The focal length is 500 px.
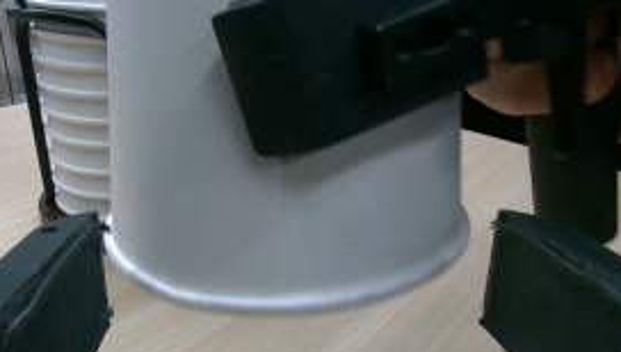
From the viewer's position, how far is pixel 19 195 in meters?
0.328

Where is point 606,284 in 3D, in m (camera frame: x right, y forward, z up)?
(0.040, 0.071, -0.015)

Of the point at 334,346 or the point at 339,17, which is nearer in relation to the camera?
the point at 339,17

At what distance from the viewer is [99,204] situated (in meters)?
0.273

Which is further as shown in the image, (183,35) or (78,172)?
(78,172)

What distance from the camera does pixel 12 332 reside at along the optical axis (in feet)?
0.198

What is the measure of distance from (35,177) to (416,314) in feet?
0.949

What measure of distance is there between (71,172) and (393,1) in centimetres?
24.5

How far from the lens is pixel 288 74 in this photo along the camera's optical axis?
73mm

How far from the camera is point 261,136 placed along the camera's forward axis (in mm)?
78

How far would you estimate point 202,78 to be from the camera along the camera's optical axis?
0.083 meters

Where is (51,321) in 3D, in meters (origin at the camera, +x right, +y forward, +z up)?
(-0.039, 0.071, -0.022)

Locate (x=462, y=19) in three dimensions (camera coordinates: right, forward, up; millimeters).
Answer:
(23, 81, 24)

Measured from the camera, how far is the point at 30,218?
0.302 m

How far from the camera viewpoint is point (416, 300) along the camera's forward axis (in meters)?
0.268

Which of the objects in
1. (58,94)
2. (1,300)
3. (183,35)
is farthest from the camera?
(58,94)

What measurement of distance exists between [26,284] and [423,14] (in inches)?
2.77

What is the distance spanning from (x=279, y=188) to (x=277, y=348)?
0.159m

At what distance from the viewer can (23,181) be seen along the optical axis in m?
0.347

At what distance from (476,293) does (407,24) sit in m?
0.231

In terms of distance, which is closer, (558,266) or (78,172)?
(558,266)

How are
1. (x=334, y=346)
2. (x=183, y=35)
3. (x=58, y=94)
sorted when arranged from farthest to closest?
(x=58, y=94) > (x=334, y=346) > (x=183, y=35)

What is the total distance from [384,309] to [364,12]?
0.677ft
